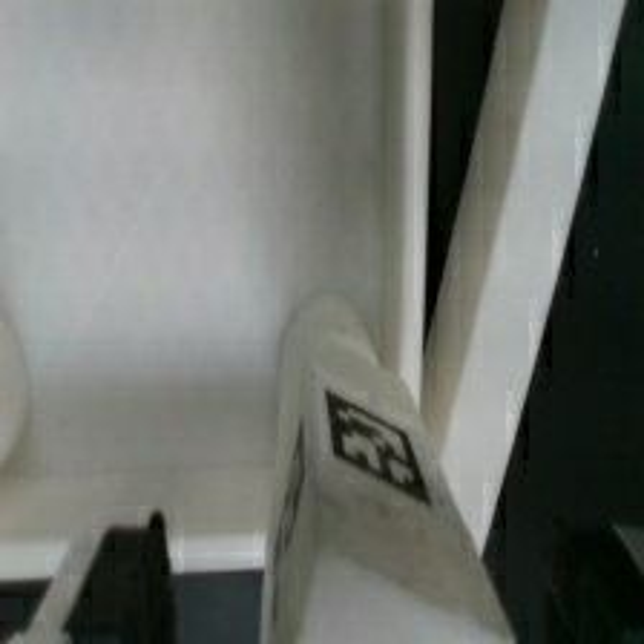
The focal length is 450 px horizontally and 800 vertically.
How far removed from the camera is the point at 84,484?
0.495 feet

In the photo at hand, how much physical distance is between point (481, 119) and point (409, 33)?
4.0cm

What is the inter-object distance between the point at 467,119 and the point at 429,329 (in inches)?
1.63

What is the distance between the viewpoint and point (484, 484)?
0.140 m

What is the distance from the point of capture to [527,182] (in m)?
0.127

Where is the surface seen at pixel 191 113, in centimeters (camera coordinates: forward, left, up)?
(14.1, 4.2, 3.5)

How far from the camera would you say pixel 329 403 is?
10.0 centimetres

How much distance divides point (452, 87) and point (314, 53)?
0.046 meters

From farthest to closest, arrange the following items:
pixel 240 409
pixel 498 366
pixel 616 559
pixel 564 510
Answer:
pixel 564 510, pixel 240 409, pixel 498 366, pixel 616 559

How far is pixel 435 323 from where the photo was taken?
0.509ft

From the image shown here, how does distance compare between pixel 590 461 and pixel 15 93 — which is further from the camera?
pixel 590 461

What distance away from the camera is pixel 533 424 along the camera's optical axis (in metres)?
0.170

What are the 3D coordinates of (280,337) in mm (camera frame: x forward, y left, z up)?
(154, 16, -4)

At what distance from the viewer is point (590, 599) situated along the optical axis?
72 millimetres

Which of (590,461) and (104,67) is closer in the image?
(104,67)

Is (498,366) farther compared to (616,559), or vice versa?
(498,366)

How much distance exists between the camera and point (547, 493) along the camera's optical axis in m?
0.175

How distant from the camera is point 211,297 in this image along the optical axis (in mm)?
150

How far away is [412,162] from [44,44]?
0.110 m

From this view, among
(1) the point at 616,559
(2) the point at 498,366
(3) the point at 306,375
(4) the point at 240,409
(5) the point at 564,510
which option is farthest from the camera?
(5) the point at 564,510

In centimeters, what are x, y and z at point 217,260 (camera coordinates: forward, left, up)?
(14.8, 3.6, 1.0)

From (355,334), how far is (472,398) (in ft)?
0.123
